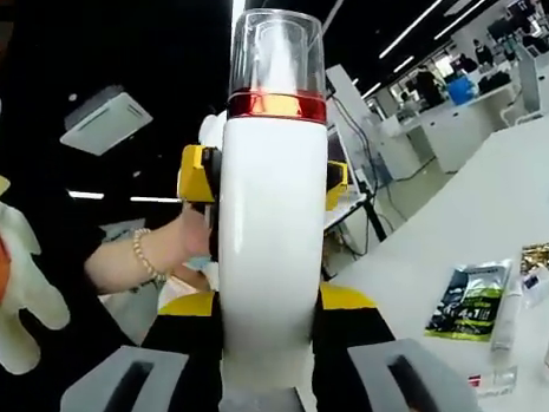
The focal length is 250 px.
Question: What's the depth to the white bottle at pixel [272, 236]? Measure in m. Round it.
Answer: 0.09 m.

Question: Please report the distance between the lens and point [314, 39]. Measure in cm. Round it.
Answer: 8 cm.

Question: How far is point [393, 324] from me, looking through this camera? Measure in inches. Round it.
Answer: 14 in.

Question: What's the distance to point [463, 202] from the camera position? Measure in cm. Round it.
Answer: 55 cm.

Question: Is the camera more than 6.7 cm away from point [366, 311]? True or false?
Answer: True.

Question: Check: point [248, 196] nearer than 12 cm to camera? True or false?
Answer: True.

